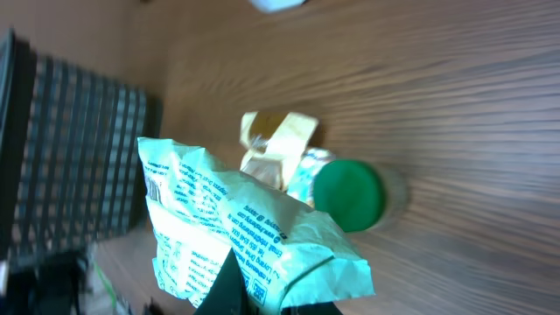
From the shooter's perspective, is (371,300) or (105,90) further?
(105,90)

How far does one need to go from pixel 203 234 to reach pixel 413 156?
0.874ft

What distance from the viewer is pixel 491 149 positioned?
253 millimetres

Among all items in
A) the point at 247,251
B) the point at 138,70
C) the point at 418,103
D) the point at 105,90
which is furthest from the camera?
the point at 138,70

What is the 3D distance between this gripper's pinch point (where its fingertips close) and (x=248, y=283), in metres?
0.030

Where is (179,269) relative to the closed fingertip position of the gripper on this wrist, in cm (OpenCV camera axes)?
(-3.4, 0.5, 0.5)

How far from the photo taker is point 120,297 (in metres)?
0.735

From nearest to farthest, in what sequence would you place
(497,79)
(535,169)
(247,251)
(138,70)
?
(247,251), (535,169), (497,79), (138,70)

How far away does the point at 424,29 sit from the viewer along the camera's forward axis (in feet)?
0.990

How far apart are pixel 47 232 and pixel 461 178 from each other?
0.661 meters

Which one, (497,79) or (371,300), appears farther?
(371,300)

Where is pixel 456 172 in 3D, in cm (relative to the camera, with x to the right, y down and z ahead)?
(17.1, 1.6, 26.9)

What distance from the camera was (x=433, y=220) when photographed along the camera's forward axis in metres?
0.277

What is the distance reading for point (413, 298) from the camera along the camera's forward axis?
28.1cm

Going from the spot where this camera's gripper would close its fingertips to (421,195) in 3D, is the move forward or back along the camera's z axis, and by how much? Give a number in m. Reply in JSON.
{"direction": "forward", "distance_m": 0.192}

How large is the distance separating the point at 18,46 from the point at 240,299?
2.018 ft

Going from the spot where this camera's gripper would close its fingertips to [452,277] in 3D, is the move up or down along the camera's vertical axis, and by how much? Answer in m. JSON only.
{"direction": "down", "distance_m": 0.078}

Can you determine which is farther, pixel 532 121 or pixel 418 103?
pixel 418 103

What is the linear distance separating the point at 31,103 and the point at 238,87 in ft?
1.152

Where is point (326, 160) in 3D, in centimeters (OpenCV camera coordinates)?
(5.8, 0.5, 33.5)

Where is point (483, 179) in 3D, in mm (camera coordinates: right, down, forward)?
(186, 21, 254)

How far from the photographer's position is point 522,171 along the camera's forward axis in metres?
0.237

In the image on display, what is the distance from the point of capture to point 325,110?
1.231ft

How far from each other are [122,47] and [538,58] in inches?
39.87

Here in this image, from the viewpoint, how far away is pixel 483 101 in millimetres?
261

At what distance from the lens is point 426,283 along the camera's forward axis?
0.902 feet

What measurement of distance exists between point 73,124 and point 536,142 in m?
0.671
